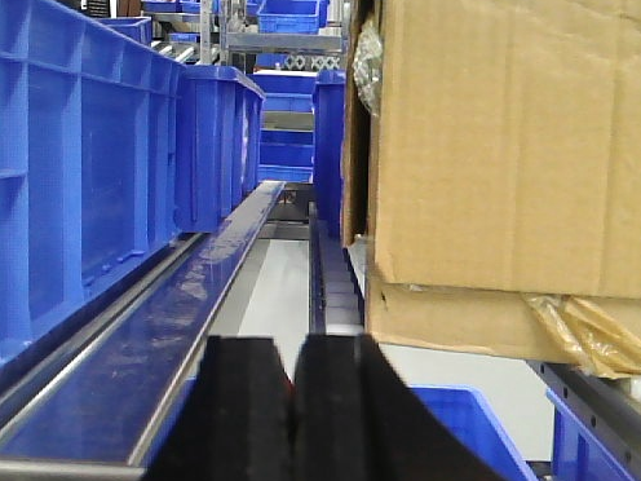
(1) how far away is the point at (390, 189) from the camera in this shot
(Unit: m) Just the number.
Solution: 0.320
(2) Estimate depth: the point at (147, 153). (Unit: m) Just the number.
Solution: 0.481
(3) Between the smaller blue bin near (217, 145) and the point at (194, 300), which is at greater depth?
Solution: smaller blue bin near (217, 145)
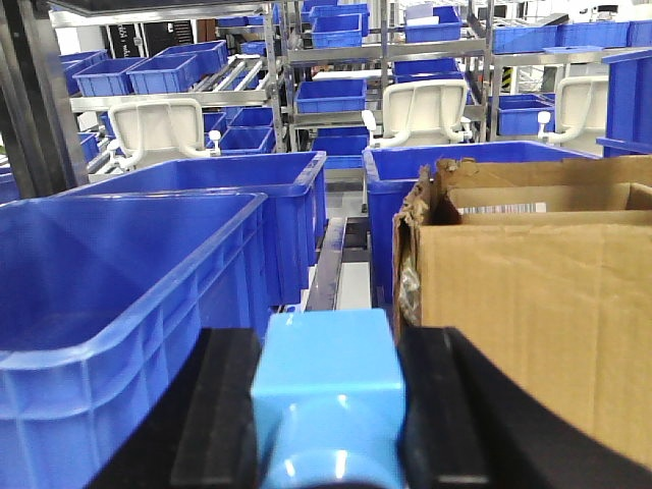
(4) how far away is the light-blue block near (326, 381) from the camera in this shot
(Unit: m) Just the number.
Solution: 0.093
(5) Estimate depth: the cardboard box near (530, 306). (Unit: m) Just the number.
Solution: 0.320
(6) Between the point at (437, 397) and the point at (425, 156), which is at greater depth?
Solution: point at (425, 156)
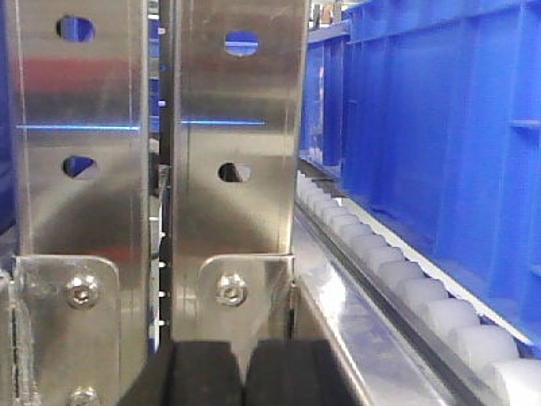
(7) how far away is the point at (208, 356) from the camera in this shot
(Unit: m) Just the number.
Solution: 0.102
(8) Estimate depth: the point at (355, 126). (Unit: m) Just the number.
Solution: 0.579
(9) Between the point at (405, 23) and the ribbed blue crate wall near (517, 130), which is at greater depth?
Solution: point at (405, 23)
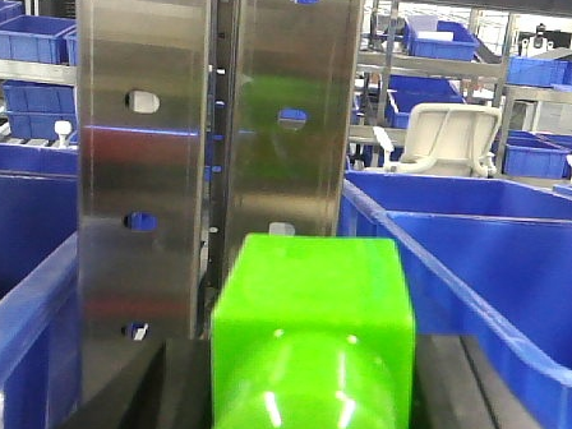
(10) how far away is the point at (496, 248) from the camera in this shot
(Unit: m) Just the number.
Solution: 0.665
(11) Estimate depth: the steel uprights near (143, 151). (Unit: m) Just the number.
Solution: 0.242
